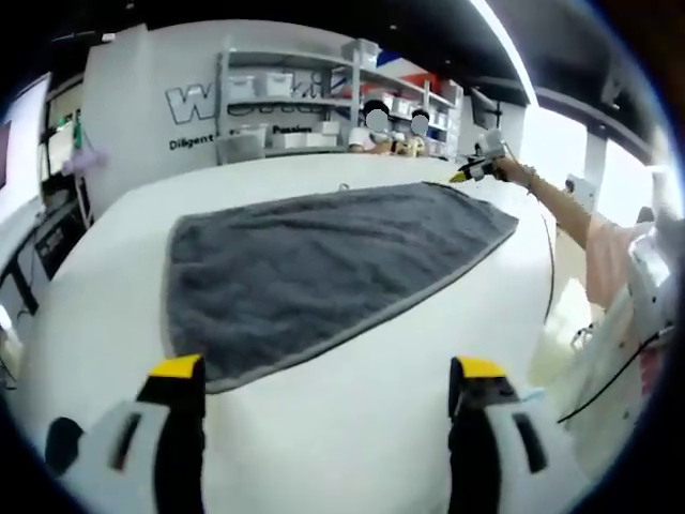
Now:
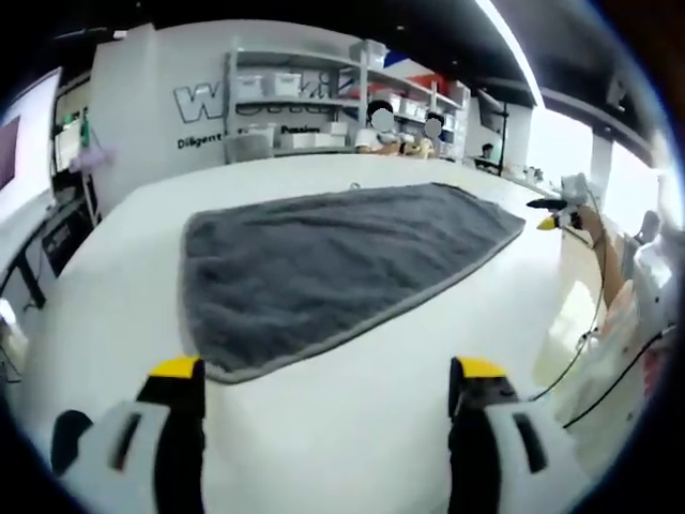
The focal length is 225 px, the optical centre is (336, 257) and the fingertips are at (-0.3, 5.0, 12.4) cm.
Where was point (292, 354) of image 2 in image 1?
[271, 365]
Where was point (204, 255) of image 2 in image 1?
[187, 261]
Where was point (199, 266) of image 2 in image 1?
[182, 272]
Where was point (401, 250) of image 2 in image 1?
[387, 253]
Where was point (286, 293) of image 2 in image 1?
[268, 299]
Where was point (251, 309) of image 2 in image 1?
[231, 317]
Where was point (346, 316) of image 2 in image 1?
[326, 325]
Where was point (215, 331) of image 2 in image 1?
[195, 340]
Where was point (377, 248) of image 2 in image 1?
[362, 252]
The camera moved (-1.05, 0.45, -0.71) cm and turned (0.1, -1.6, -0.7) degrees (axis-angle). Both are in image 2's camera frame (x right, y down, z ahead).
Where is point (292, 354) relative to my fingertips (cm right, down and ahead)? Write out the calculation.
In image 1: (271, 365)
Lens distortion: too large to triangulate
Depth ≈ 13.8 cm
Right of the camera ≈ -2.9 cm
Down from the camera ≈ 6.5 cm
Offset = (right, down, depth) - fingertips = (-2.9, 6.5, 13.8) - (-0.3, 5.0, 12.4) = (-2.6, 1.5, 1.4) cm
Would the fingertips close on that exact spot? maybe
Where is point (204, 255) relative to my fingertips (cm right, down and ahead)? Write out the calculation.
In image 1: (187, 261)
Lens distortion: too large to triangulate
Depth ≈ 22.6 cm
Right of the camera ≈ -15.1 cm
Down from the camera ≈ -0.2 cm
Offset = (right, down, depth) - fingertips = (-15.1, -0.2, 22.6) - (-0.3, 5.0, 12.4) = (-14.8, -5.2, 10.2) cm
Would the fingertips close on that exact spot? no
